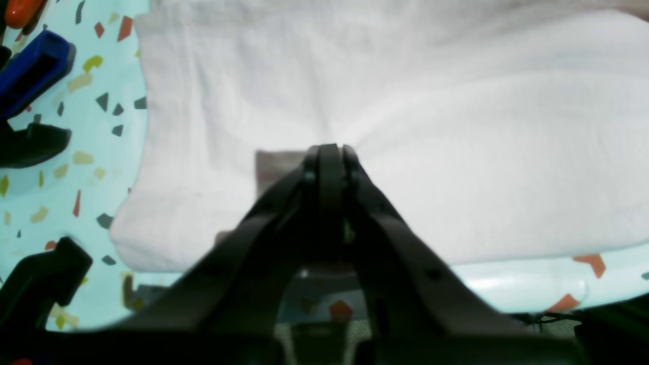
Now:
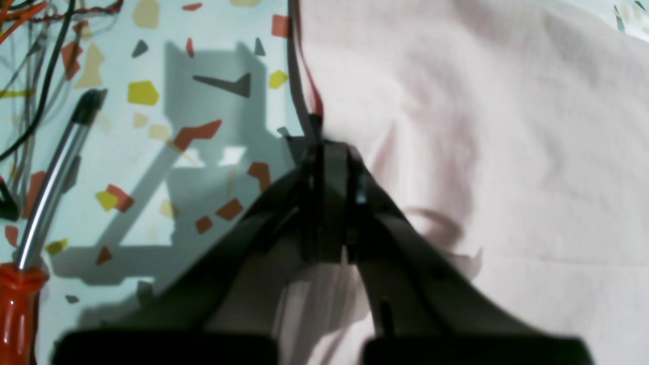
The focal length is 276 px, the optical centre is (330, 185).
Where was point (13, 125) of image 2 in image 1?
out of view
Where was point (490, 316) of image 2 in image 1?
on the gripper
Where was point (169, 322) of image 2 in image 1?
on the gripper
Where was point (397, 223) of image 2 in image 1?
on the gripper
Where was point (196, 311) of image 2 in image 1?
on the gripper
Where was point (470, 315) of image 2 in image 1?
on the gripper
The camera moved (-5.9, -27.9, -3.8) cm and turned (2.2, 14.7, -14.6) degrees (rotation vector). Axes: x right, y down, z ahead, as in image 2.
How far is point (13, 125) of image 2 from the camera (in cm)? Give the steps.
Match in image 1: out of view, so can't triangulate
Estimated depth ~ 11.0 cm
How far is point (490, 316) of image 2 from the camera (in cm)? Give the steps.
Match in image 1: it moves with the camera, so can't triangulate
Estimated depth ~ 5.3 cm
